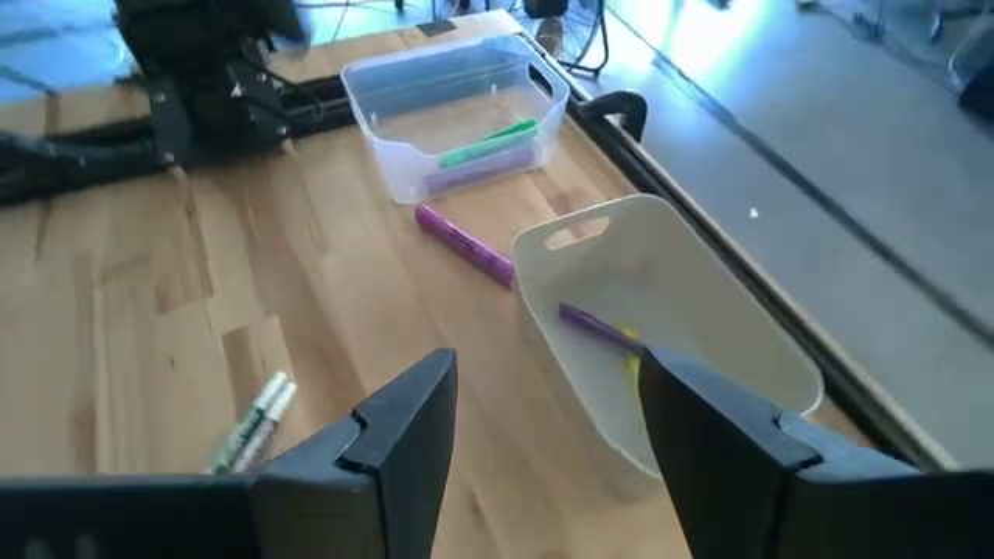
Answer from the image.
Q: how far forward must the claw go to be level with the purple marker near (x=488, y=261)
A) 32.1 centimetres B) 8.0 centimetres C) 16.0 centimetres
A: A
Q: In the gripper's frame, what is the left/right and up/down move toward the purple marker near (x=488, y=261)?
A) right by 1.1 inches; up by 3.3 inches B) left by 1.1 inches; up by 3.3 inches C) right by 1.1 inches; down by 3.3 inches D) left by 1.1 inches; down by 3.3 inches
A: D
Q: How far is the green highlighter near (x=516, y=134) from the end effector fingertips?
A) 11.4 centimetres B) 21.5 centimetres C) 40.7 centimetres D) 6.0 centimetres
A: C
